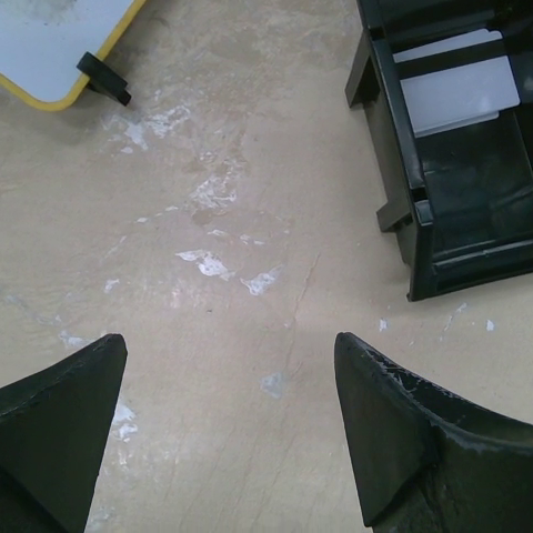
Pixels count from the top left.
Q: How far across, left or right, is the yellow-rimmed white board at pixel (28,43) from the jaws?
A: Looks like 0.133 meters left.
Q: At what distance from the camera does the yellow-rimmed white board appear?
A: Roughly 0.272 meters.
